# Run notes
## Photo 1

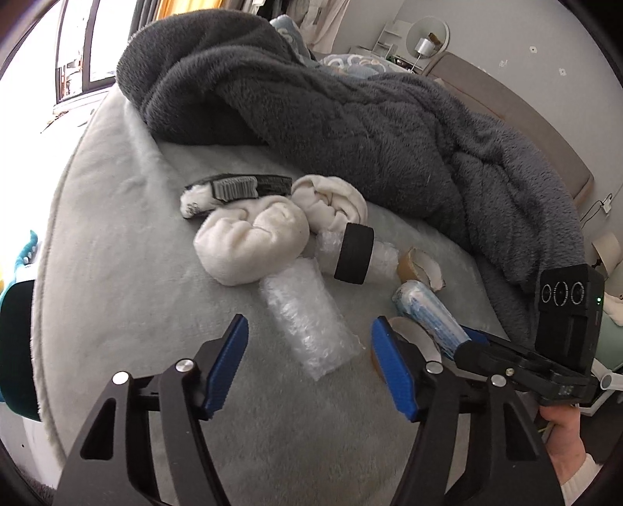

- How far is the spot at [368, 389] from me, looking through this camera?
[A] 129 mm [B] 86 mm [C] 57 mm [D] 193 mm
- A
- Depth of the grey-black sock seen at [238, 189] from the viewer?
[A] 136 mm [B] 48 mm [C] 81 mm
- A
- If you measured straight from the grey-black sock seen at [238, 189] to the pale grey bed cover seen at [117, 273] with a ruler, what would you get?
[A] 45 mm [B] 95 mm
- B
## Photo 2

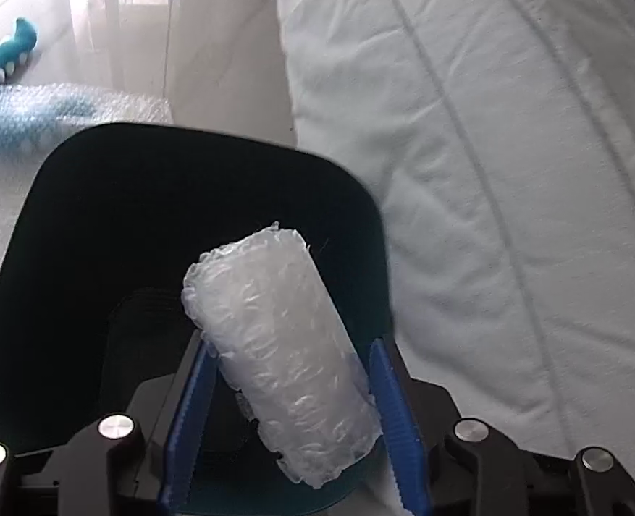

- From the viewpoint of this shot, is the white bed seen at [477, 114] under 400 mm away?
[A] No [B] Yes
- B
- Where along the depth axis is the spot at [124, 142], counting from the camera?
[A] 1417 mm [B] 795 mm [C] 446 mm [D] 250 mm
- D
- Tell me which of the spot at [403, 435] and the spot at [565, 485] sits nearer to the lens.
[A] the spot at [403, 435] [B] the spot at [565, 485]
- B
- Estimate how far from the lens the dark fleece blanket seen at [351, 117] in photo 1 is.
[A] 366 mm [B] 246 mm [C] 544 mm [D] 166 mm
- B
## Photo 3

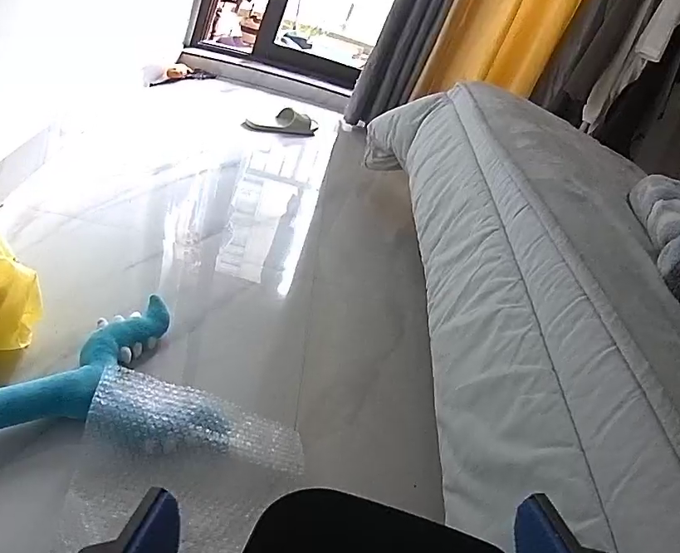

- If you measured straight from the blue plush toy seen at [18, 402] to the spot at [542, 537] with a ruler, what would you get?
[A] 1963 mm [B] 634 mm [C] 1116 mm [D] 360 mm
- B
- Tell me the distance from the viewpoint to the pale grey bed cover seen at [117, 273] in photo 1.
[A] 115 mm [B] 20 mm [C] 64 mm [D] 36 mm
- A
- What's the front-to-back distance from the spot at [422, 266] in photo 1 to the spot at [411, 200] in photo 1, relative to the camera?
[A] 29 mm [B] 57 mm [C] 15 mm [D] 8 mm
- B
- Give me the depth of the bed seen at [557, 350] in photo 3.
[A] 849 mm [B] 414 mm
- B
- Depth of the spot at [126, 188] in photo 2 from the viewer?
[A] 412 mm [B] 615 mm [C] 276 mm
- C
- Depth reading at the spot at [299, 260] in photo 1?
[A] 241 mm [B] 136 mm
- B
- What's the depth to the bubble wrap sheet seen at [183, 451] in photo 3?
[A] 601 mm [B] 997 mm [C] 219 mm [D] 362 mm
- A
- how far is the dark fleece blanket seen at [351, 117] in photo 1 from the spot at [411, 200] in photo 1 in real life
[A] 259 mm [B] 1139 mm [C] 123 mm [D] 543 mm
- C
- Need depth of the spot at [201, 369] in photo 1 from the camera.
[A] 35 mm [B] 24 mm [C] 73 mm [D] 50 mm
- C
